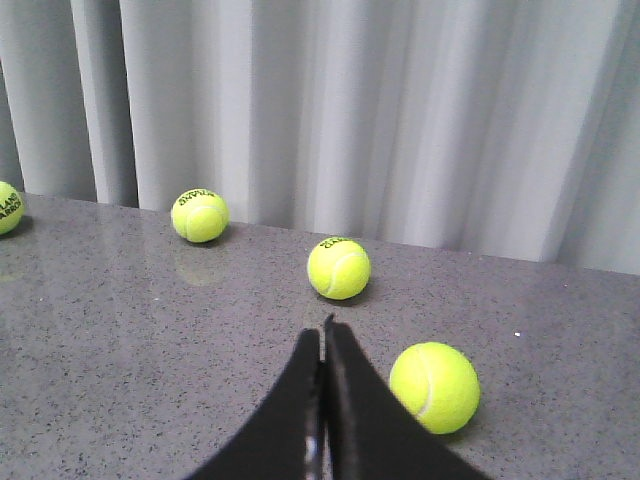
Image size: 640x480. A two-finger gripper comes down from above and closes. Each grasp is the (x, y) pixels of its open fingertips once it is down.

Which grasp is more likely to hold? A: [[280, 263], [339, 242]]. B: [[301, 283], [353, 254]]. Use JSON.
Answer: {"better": "B", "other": "misses"}

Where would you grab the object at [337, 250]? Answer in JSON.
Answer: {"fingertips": [[298, 266], [379, 275]]}

